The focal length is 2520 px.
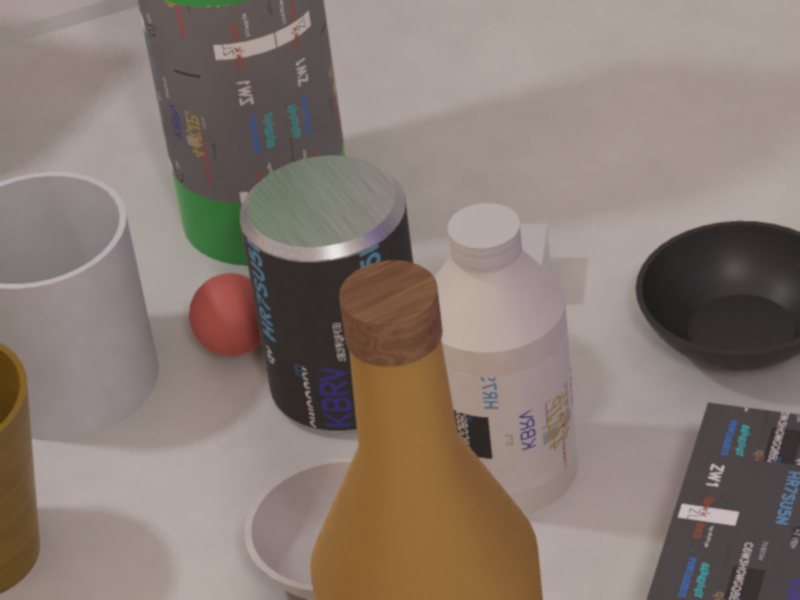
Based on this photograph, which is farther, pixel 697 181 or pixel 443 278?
pixel 697 181

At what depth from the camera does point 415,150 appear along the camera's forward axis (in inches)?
52.00

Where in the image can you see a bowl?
[726, 294]

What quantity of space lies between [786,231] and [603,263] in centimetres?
9.5

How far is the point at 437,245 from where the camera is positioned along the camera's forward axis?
1.258 metres

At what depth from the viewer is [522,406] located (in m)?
1.067

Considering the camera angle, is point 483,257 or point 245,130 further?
point 245,130

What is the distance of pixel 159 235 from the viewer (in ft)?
4.222

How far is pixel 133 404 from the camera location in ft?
3.877

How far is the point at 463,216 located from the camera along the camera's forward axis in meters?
1.048

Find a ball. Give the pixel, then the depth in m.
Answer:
(225, 315), 1.181 m

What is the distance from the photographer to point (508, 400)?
106.3 cm

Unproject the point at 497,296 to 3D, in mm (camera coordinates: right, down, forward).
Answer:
(40, -1, 1043)

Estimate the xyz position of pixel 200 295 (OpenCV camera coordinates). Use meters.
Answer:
(-0.094, -0.002, 1.190)

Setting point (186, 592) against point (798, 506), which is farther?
point (186, 592)

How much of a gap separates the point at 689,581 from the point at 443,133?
0.410 meters

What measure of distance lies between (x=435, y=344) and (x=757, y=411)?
0.322 m

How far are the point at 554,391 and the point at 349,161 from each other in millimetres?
148

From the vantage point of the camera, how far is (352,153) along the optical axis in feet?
4.344
